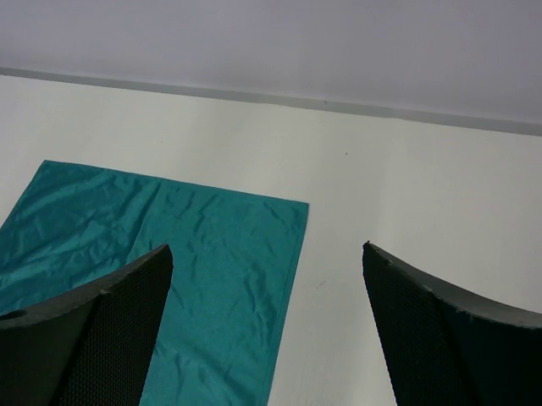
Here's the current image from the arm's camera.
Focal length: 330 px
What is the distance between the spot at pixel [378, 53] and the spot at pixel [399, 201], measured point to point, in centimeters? About 20.4 cm.
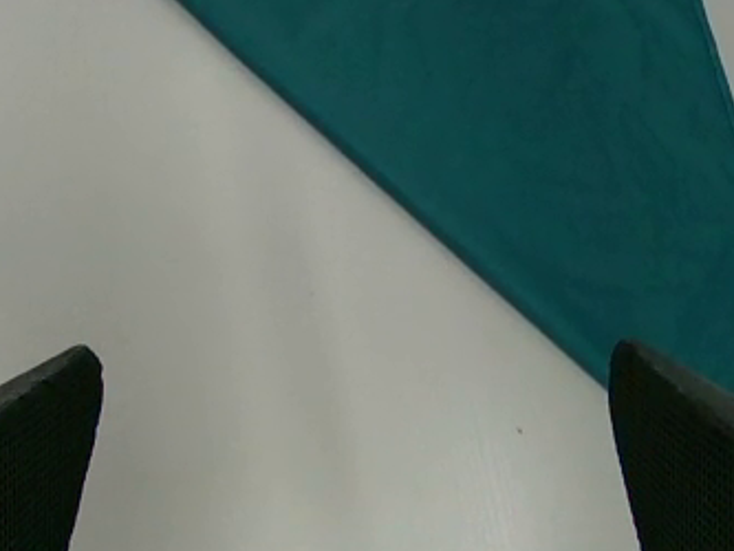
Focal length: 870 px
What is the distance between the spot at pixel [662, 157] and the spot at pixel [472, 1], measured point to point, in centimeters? About 16.4 cm.
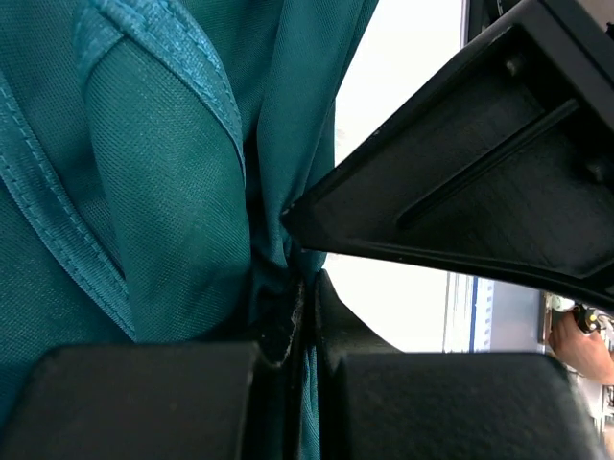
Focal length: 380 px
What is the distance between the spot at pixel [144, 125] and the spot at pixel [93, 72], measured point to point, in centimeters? About 1.4 cm.
